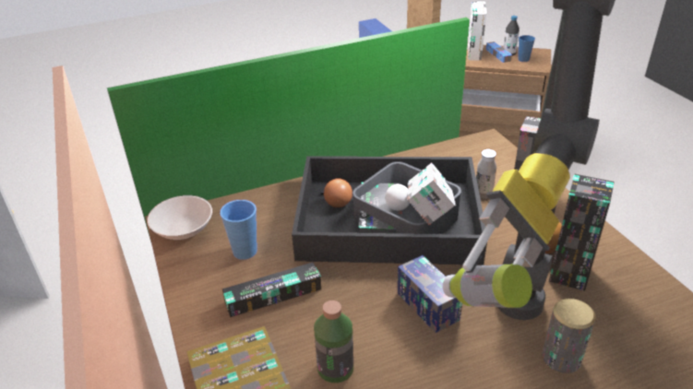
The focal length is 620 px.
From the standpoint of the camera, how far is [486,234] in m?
0.812

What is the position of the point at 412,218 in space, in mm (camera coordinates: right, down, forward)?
(150, 56, 1423)

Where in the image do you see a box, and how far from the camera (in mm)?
[430, 194], 1274 mm

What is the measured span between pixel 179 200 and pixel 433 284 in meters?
0.652

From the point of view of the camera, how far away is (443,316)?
1.141 meters

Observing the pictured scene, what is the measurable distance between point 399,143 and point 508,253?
0.809 meters

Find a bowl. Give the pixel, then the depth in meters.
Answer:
[180, 217], 1.452 meters

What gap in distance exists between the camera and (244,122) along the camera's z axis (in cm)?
164.7

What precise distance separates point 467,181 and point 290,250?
47.0 cm

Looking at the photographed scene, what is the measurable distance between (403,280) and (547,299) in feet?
0.936

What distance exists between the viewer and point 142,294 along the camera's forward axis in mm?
2543

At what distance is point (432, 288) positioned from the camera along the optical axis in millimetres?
1150

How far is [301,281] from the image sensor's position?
1220 millimetres

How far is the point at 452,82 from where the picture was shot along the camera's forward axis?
1843 mm

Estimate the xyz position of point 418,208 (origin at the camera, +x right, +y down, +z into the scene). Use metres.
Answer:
(0.148, 0.030, 1.284)

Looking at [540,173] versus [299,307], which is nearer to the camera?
[540,173]

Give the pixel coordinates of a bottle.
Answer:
[334,344]

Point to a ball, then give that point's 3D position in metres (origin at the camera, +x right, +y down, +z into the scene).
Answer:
(397, 197), at (0.110, 0.007, 1.346)

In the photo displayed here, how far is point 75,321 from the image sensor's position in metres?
0.665

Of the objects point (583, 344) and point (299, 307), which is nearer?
point (583, 344)
